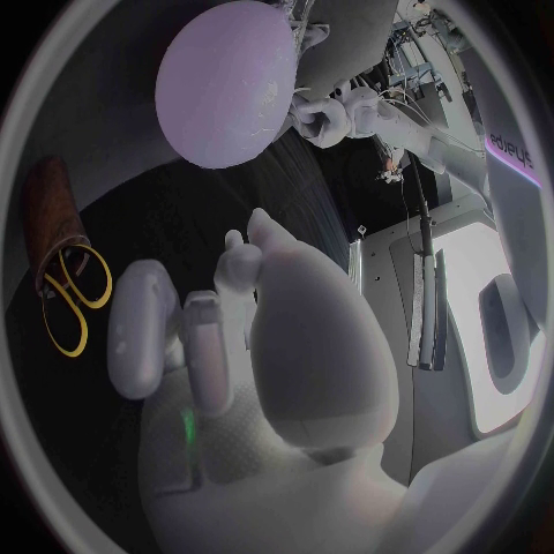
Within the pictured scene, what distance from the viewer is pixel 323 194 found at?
2180 mm

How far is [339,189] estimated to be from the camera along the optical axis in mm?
2414

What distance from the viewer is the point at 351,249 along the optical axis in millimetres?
2611

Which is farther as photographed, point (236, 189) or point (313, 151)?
point (313, 151)

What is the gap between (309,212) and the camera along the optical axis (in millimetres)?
1625

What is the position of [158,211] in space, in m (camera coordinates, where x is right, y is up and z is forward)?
(-0.476, 0.217, 0.526)

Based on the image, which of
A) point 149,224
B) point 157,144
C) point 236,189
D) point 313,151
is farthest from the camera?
point 313,151

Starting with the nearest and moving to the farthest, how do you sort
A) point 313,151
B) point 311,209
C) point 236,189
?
point 236,189
point 311,209
point 313,151

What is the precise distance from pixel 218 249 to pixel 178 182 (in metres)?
0.34

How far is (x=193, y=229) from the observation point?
64.3 centimetres

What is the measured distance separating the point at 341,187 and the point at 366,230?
78.5cm

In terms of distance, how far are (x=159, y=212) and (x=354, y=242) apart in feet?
9.73

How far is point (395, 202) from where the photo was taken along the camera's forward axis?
2022mm

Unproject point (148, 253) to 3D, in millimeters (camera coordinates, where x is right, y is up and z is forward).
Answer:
(-470, 70, 475)

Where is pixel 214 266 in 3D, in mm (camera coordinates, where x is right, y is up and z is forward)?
(-270, 39, 689)

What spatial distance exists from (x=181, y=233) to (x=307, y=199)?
1.44 meters

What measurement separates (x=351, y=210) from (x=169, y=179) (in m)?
2.76

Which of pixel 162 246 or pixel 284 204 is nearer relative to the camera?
pixel 162 246

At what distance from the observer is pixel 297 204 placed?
1.45 metres

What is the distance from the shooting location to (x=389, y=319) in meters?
1.38

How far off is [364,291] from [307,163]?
5.298 feet

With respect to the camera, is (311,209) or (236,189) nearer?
(236,189)

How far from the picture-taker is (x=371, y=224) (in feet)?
7.93
